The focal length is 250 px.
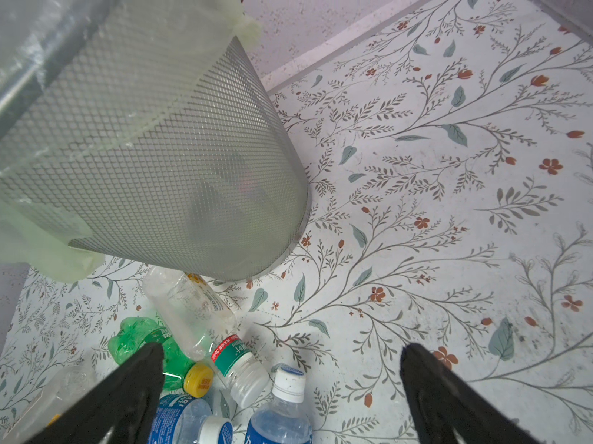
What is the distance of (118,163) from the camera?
13.0 centimetres

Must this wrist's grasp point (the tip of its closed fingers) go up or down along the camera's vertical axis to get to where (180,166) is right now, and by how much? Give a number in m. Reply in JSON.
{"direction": "up", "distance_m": 0.083}

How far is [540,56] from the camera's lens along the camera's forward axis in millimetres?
304

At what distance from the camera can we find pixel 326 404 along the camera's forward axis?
0.262 meters

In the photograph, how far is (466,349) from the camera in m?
0.236

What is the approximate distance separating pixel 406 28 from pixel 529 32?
0.512 feet

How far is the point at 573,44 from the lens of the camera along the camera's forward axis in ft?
0.967

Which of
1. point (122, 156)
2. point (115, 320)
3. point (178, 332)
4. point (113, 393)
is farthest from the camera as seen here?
point (115, 320)

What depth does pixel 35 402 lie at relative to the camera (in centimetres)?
34.7

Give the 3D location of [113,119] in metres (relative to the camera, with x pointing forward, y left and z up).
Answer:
(0.114, 0.089, 0.046)

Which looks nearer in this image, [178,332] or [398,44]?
[178,332]

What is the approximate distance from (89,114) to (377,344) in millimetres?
287

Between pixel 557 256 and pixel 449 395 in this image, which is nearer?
pixel 449 395

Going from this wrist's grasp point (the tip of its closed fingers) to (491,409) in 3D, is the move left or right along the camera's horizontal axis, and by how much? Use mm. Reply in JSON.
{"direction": "right", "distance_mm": 55}

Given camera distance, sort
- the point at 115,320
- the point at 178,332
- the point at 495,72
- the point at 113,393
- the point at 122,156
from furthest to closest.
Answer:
the point at 115,320
the point at 495,72
the point at 178,332
the point at 122,156
the point at 113,393

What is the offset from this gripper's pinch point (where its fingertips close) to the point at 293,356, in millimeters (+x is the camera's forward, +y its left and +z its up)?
(195, -2, -97)

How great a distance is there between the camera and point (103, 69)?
0.100 metres

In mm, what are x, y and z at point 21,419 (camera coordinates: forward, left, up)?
(345, 400, -269)

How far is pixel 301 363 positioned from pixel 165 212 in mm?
215

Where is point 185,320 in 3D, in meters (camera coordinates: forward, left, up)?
(0.288, 0.132, -0.108)

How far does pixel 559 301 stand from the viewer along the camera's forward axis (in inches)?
8.84

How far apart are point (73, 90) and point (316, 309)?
276 mm

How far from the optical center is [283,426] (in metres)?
0.229

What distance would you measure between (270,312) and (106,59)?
0.932ft

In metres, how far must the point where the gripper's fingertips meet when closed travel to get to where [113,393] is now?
0.053

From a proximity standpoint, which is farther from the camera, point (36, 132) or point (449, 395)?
point (36, 132)

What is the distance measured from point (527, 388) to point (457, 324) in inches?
2.30
